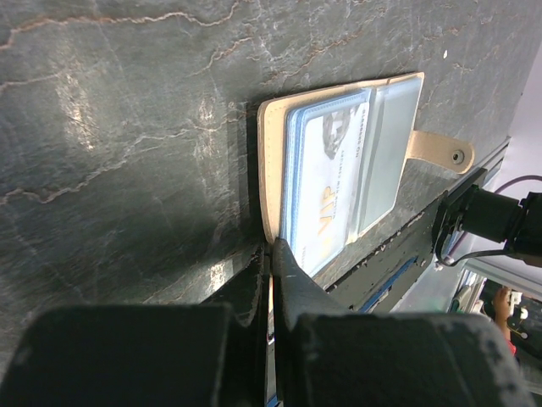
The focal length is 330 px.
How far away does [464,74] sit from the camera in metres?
0.299

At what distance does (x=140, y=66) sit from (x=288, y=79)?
61mm

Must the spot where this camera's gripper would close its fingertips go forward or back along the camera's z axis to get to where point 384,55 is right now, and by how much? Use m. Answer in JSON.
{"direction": "forward", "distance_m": 0.032}

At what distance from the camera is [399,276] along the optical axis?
0.355 m

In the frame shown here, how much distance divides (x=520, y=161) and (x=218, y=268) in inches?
29.29

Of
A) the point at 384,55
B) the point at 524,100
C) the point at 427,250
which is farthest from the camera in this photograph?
the point at 524,100

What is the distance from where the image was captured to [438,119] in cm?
28.6

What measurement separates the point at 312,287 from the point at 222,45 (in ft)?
0.259

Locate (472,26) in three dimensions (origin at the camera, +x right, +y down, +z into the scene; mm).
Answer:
(162, -147, 271)

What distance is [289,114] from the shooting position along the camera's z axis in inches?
4.95

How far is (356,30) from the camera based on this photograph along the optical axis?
0.506ft

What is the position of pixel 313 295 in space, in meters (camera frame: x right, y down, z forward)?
(0.010, 0.024, 0.086)

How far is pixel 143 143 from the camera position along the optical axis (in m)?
0.096

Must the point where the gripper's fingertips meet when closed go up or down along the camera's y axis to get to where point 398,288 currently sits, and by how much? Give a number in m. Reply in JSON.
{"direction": "down", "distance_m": 0.074}

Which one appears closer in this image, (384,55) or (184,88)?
(184,88)

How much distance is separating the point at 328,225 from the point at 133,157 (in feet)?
0.364

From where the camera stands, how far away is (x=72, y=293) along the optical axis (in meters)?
0.096

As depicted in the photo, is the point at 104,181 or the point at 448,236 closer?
the point at 104,181

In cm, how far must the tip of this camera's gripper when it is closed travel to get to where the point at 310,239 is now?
2.8

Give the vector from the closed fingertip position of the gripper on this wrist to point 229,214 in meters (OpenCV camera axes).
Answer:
(-0.017, -0.016, -0.016)

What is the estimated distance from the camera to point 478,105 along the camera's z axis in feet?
1.227

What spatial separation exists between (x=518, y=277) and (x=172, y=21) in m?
0.859

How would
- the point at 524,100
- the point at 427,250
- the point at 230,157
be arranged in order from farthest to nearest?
the point at 524,100 > the point at 427,250 > the point at 230,157

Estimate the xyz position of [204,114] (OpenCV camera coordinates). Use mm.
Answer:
(-23, -29, 109)

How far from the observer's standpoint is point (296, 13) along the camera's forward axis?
0.123m

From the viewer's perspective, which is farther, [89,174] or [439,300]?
[439,300]

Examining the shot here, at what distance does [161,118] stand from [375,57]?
0.127m
